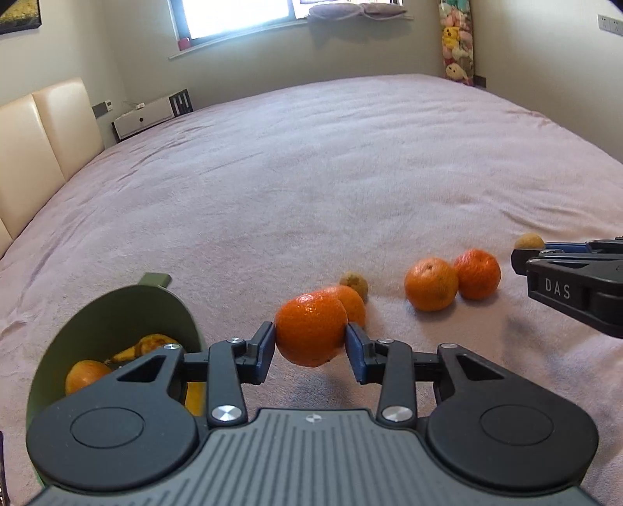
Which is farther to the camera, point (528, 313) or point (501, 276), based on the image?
point (501, 276)

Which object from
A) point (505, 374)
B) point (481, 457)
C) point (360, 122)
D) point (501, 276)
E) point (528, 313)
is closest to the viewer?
point (481, 457)

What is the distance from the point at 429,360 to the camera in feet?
0.311

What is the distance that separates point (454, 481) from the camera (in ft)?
0.125

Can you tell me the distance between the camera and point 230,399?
2.67 inches

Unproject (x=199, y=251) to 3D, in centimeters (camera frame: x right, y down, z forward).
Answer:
(-15.0, -1.2, 36.6)

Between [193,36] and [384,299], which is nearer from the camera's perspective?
[384,299]

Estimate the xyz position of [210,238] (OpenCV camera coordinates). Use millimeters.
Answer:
(-142, -31, 385)

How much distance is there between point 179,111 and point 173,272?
6.047ft

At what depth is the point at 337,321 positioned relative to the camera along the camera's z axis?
0.150 m

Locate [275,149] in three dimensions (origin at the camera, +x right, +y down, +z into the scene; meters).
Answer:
(-0.081, -0.243, 0.602)

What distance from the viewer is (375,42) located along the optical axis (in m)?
1.747

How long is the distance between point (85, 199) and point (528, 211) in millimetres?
1102

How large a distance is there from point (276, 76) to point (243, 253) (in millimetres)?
2049

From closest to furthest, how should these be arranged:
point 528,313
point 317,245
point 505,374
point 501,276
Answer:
point 505,374 → point 528,313 → point 501,276 → point 317,245

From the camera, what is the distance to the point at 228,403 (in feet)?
0.216

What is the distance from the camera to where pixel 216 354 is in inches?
3.71

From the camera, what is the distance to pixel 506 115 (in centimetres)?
64.9

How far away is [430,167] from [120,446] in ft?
1.608

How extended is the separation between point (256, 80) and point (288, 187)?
6.257 ft

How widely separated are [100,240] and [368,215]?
0.495 metres

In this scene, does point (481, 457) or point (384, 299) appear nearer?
point (481, 457)

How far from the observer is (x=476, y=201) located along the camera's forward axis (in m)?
0.340
